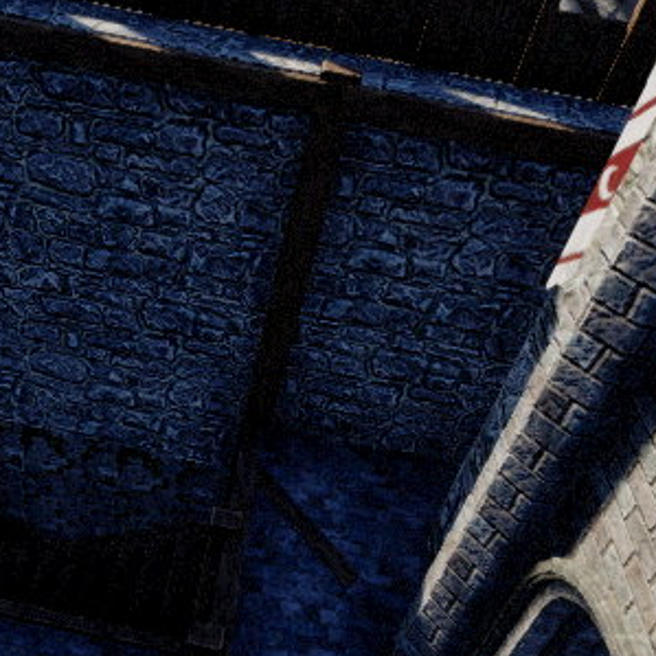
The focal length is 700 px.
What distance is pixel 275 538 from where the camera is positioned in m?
8.59

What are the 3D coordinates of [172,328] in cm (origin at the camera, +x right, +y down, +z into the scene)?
(-206, -3, 893)

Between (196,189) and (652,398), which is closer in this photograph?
(652,398)

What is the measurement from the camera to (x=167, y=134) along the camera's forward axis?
24.0ft

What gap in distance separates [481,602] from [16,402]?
684 cm

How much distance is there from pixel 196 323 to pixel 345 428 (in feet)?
8.50

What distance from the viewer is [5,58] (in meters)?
6.81

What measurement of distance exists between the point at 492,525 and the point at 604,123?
4.20 m

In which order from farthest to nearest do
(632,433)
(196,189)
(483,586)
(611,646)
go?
(196,189) > (483,586) > (632,433) > (611,646)

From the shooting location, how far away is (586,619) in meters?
5.99

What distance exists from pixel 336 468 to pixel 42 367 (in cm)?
427

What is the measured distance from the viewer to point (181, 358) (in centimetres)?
924

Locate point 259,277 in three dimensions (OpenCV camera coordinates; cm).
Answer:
(-87, -64, 842)

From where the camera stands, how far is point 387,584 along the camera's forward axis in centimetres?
853

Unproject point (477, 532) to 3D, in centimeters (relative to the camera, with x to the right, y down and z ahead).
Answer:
(117, 165, 617)

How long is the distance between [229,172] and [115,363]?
3339 millimetres

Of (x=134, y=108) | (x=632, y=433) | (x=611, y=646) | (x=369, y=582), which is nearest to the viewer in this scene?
(x=611, y=646)

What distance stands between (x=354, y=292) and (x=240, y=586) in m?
3.59

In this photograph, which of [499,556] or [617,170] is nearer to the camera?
[617,170]

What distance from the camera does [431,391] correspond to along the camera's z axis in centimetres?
944

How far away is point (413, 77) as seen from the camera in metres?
7.45

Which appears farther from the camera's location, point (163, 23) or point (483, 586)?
point (163, 23)

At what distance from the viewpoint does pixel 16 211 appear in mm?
7916
